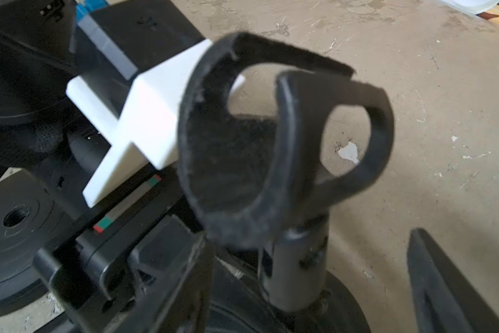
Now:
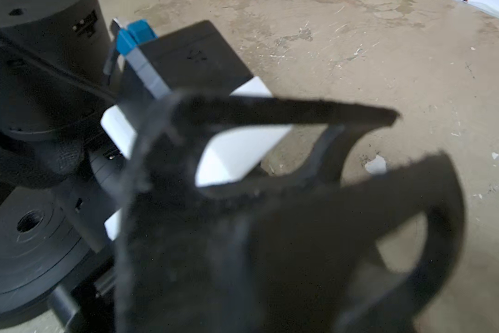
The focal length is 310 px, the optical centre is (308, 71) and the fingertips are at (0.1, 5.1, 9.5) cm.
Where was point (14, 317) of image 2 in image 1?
[6, 306]
